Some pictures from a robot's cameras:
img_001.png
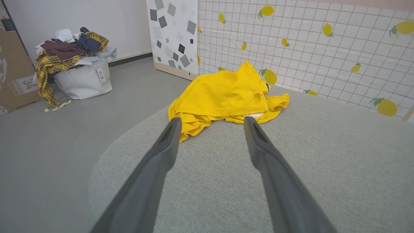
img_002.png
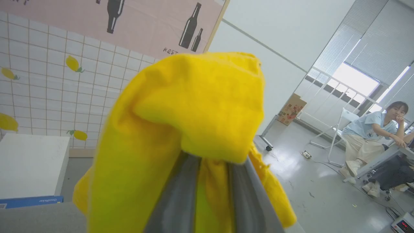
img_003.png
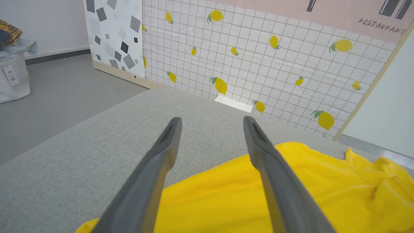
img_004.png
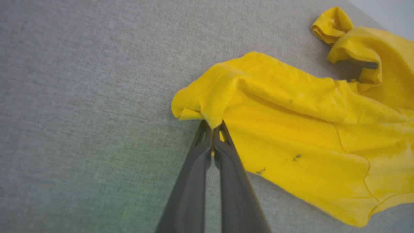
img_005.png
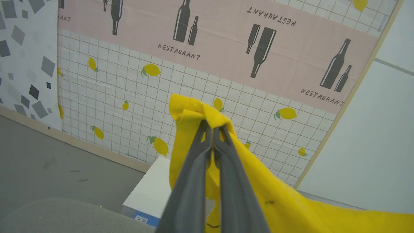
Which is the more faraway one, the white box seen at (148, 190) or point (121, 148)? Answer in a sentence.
Point (121, 148) is further.
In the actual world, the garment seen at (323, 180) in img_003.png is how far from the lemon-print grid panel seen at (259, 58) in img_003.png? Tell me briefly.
68 cm or so.
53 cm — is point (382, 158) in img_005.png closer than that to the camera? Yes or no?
no
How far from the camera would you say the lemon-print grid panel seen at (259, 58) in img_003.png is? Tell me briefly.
Around 80 cm.
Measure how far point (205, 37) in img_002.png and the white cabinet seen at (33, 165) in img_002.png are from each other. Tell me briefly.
approx 84 cm
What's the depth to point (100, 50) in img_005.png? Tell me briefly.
Somewhere near 66 cm.
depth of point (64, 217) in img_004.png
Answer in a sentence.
It's about 8 cm away.
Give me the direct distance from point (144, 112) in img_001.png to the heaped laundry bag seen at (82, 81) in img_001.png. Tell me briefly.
48 cm or so.
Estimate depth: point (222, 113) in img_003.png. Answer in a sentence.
That's 39 cm.
